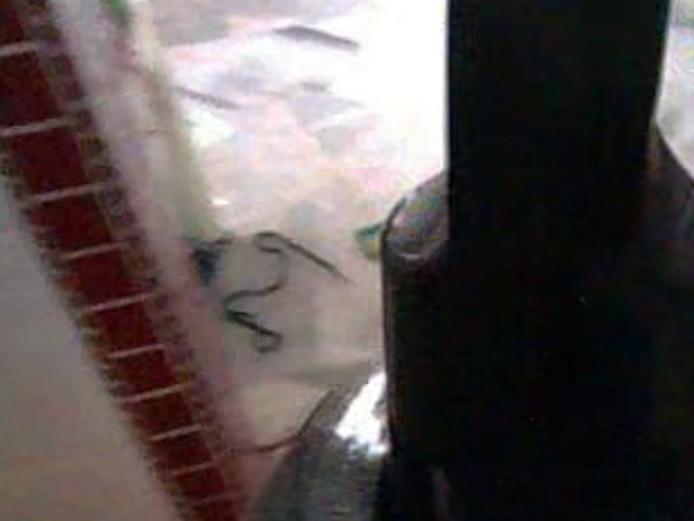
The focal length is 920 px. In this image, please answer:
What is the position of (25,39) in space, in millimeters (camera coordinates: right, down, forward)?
(-183, -126, 567)

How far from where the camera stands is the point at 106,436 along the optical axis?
31.08 inches

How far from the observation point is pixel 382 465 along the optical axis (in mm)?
69

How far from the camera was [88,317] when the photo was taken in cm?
69.7

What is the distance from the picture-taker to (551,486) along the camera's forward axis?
0.057m

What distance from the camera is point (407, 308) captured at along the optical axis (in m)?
0.061

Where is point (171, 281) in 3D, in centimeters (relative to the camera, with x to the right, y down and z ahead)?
(-13.3, 1.7, 72.7)

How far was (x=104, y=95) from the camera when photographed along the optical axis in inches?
25.26

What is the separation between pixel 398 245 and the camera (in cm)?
6.2

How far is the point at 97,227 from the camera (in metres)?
0.649

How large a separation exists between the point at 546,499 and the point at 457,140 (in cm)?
2.4

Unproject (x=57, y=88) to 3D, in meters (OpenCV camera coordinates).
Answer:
(-0.173, -0.102, 0.587)

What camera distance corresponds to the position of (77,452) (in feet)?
2.627
